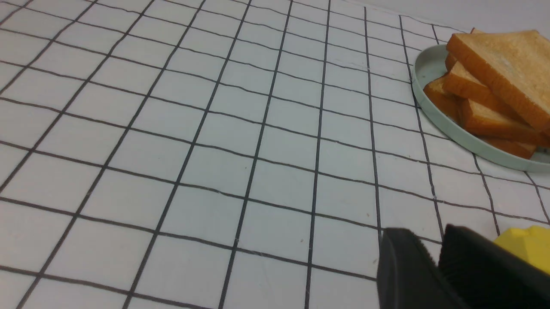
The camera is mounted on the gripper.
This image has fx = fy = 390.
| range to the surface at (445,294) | 87mm |
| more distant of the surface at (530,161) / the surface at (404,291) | The surface at (530,161) |
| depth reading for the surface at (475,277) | 95mm |
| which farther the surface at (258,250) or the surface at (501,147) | The surface at (501,147) |
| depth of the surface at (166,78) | 327mm |
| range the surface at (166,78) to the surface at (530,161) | 316mm |
